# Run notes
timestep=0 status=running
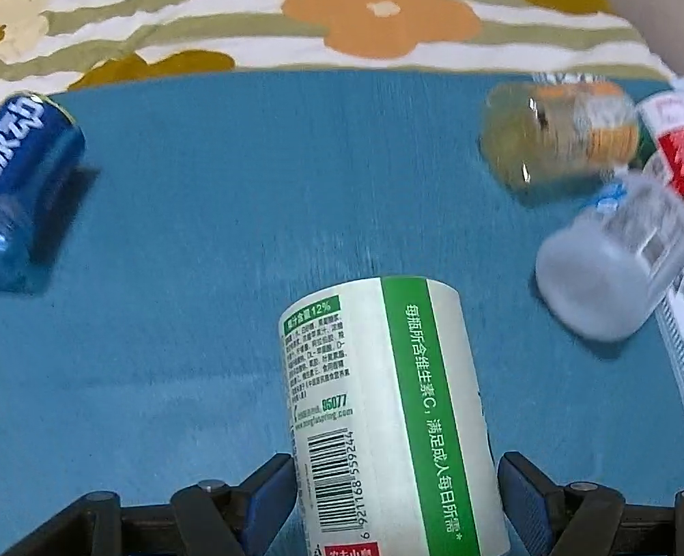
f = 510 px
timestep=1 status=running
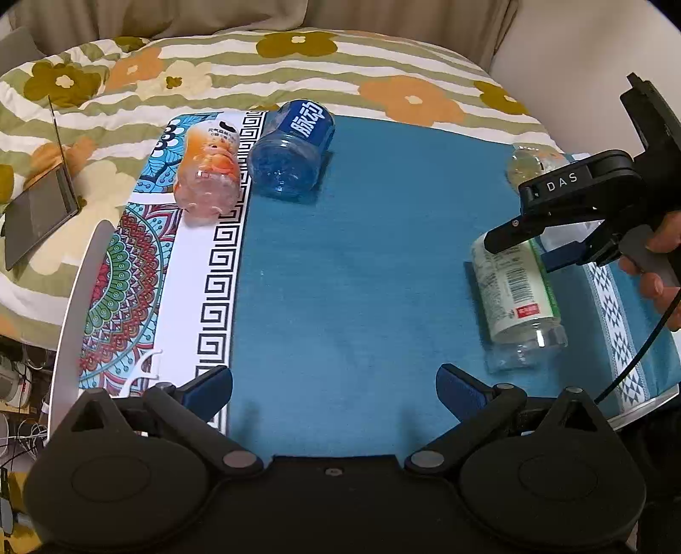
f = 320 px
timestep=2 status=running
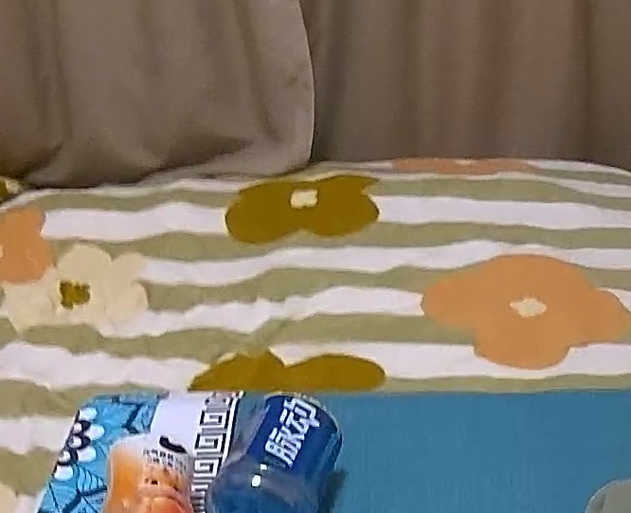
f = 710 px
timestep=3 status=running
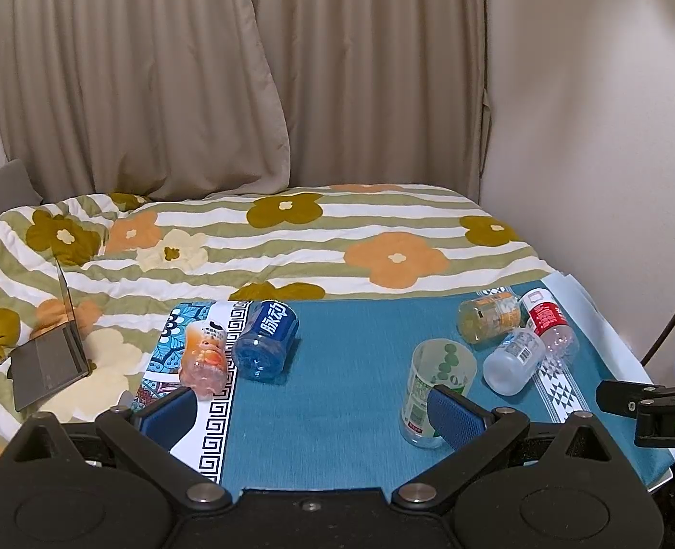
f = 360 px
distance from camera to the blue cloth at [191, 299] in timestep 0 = 231 mm
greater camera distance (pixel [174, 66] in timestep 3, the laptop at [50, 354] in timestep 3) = Pixel [174, 66] in timestep 3
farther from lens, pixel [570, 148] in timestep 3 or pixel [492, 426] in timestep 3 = Pixel [570, 148] in timestep 3
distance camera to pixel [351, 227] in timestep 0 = 256 mm
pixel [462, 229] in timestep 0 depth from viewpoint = 260 mm
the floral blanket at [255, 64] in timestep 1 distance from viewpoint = 730 mm
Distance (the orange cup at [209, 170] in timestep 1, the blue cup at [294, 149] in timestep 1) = 71 mm
